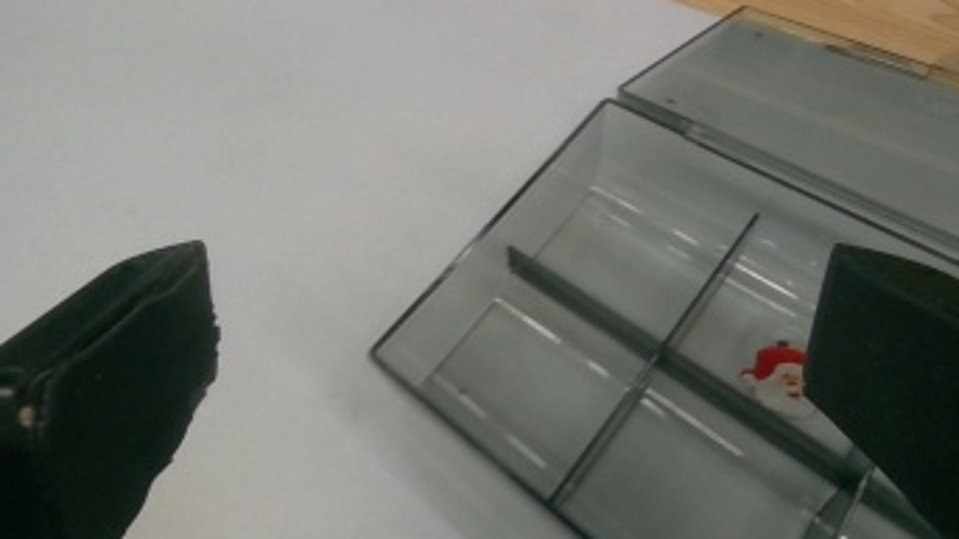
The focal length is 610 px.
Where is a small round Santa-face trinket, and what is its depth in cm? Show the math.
Position in the image: (775, 378)
Edge pixels: (769, 349), (782, 414)
Apparent span = √((782 − 769)² + (414 − 349)²) = 66 px
Actual span ≈ 2.1 cm
Depth = focal length × actual span / apparent span = 610 × 2.1 / 66 = 19.4 cm
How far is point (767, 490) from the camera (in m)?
0.18
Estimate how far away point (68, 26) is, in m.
0.37
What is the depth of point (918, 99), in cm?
24.9
